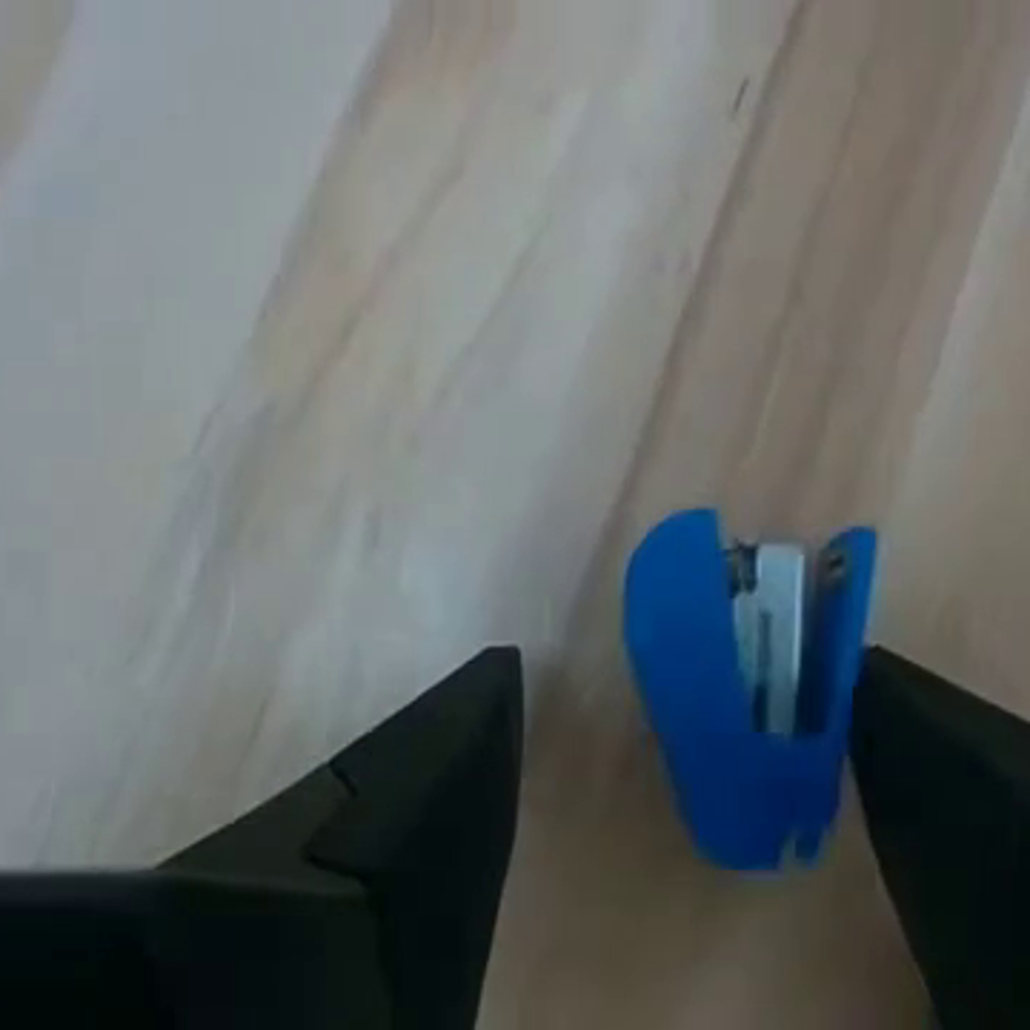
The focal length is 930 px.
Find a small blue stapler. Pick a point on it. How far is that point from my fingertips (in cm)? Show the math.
Where the fingertips would meet: pixel (692, 686), depth ≈ 11.0 cm
Small blue stapler: pixel (731, 688), depth ≈ 9.9 cm
Ahead = object depth − fingertip depth = 9.9 − 11.0 = -1.1 cm
Right of the fingertips ≈ 0.3 cm
Down from the fingertips ≈ -0.2 cm
Total distance = √(ahead² + right² + down²) = √((-1.1)² + 0.3² + (-0.2)²) = 1.2 cm
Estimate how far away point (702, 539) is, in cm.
10.2
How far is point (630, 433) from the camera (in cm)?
12.1
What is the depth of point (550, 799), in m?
0.115
